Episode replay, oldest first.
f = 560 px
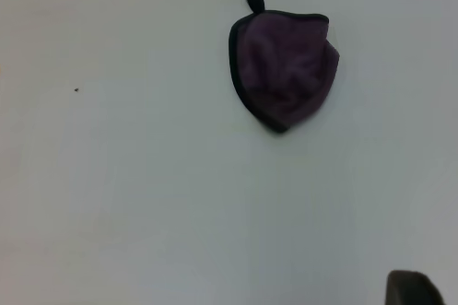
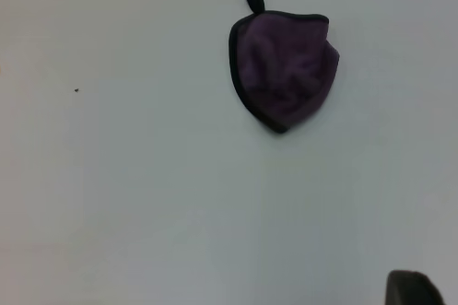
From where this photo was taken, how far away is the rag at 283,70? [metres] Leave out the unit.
0.588
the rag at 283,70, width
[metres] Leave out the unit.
0.123
